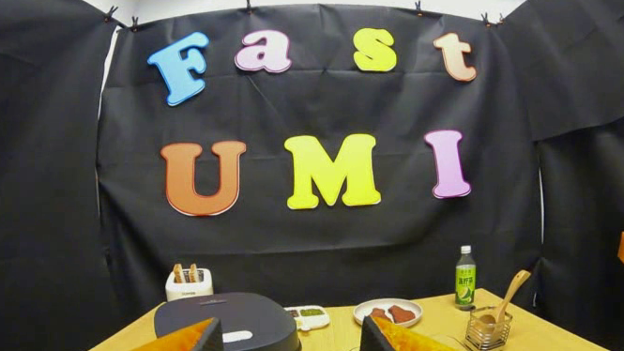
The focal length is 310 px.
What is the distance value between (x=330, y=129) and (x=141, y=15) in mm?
1124

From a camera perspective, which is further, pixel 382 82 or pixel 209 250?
pixel 382 82

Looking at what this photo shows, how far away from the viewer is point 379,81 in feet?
3.47

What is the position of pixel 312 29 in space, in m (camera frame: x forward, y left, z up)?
(1.095, -0.008, 0.681)

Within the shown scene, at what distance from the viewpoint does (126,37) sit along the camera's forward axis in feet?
3.23

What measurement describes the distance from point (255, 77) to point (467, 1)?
1.11 metres

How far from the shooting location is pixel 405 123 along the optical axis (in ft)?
3.41

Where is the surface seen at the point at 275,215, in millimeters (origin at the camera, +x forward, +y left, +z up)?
(955, 118, -146)

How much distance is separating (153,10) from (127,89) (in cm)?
55.1

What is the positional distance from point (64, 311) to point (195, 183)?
698mm

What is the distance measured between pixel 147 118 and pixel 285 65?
55.4 centimetres

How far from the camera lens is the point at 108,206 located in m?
0.88

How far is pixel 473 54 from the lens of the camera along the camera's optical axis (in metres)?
1.04

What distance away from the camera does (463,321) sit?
1.953ft

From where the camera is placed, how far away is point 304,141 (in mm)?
1011

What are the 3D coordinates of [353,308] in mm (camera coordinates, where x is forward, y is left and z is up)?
(799, -125, -443)

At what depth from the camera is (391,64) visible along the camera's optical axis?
42.32 inches

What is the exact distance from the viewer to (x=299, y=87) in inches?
41.03

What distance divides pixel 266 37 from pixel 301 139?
505mm
